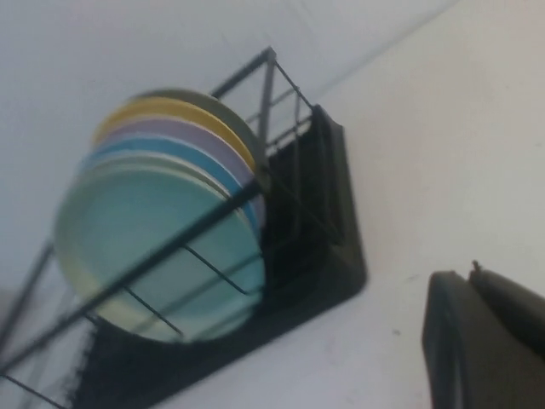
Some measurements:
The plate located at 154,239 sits 45.7cm from the camera.
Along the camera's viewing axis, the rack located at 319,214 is 45.7cm out.
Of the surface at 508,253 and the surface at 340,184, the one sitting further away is the surface at 340,184.
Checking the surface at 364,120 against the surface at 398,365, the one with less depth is the surface at 398,365.
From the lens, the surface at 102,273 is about 48.3cm away.
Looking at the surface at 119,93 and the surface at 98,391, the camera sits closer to the surface at 98,391.
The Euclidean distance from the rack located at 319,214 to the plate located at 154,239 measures 14.8cm.
